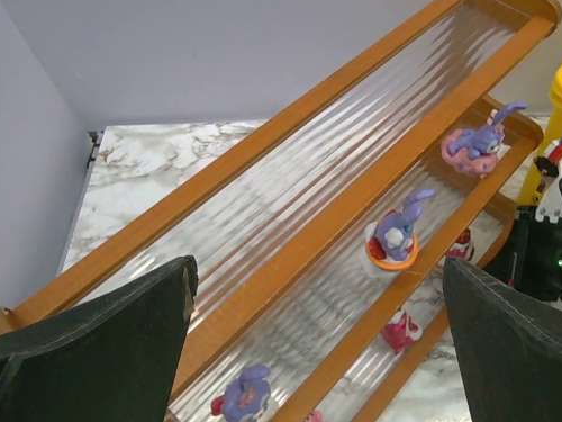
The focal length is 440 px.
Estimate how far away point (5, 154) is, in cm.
54.0
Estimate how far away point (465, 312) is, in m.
0.125
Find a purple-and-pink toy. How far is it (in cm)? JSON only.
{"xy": [242, 403], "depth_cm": 30.0}
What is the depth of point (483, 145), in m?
0.445
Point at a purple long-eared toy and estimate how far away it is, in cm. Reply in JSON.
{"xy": [395, 230], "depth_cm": 35.4}
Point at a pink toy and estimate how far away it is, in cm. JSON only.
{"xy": [402, 331], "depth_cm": 47.4}
